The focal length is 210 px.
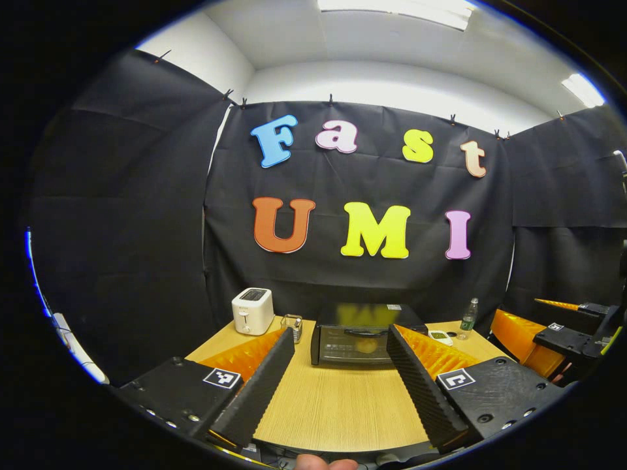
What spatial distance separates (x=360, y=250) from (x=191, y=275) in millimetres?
818

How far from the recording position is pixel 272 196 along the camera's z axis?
0.987 metres

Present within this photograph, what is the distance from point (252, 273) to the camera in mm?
952

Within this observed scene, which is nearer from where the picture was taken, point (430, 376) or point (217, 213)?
point (430, 376)

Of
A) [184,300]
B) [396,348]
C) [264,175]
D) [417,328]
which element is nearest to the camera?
[396,348]

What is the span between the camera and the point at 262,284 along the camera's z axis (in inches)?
37.72

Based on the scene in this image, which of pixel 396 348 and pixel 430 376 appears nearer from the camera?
pixel 430 376

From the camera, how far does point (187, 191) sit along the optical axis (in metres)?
0.789

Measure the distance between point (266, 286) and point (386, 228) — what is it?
0.658m

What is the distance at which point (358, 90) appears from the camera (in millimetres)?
996

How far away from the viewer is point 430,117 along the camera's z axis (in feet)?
3.088

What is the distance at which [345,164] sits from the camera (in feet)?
3.205

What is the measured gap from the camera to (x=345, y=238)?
38.09 inches

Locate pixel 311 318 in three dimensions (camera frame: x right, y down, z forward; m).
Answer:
(-0.020, 0.454, 0.937)

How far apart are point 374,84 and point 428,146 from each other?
0.630 meters

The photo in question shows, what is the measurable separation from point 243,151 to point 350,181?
0.583m

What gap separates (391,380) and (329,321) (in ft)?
0.910

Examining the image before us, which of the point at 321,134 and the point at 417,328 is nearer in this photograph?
the point at 417,328

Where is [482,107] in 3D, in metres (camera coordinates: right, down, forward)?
(1.187, -1.130, 0.871)

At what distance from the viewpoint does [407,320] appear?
495 millimetres

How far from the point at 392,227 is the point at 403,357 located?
921 mm

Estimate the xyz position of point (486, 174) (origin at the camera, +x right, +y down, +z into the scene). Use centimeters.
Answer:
(96.7, -41.3, 83.8)

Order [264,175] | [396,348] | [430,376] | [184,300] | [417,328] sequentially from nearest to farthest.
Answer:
1. [430,376]
2. [396,348]
3. [417,328]
4. [184,300]
5. [264,175]
